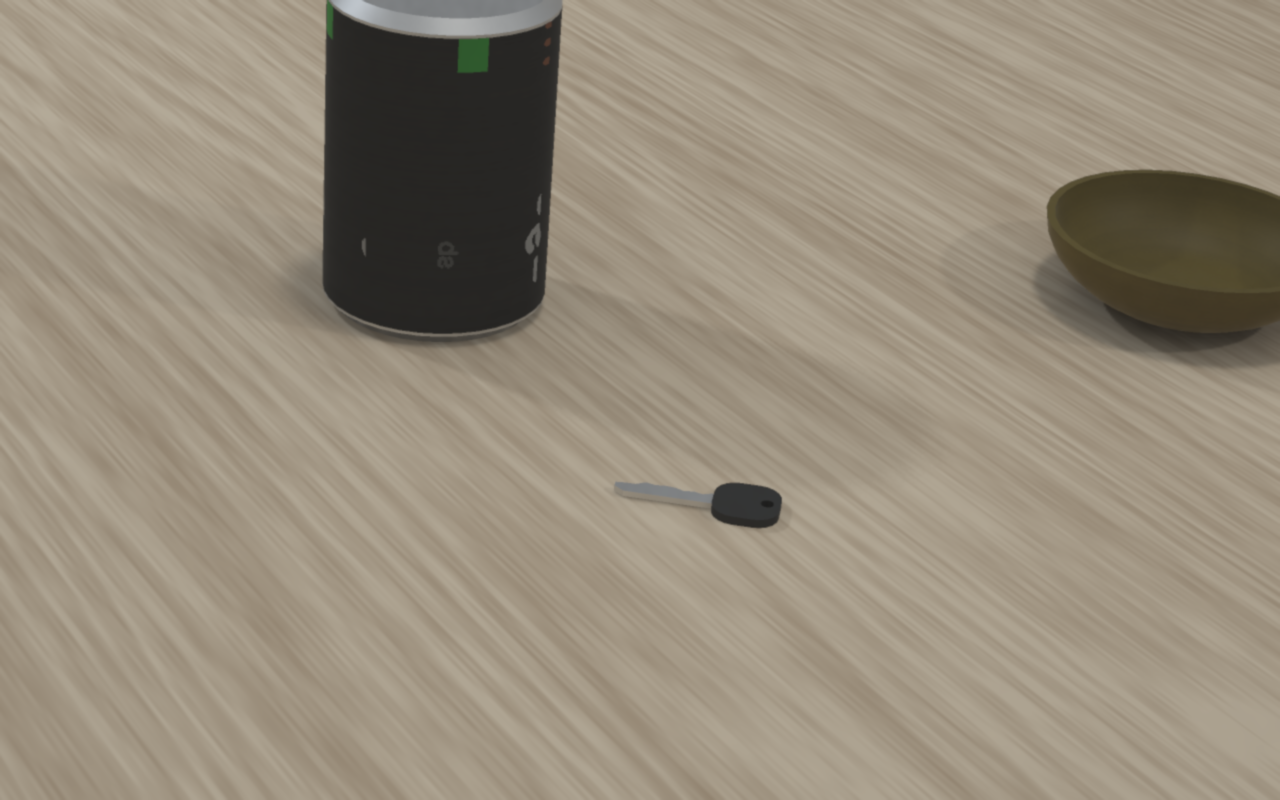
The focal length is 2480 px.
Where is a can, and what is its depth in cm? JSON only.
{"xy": [438, 163], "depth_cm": 76.9}
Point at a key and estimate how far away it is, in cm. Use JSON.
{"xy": [721, 502], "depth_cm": 72.1}
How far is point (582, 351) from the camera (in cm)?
80.5
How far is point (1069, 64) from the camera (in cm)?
107.9
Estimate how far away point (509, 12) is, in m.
0.760
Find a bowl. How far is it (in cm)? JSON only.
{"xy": [1172, 246], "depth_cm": 89.8}
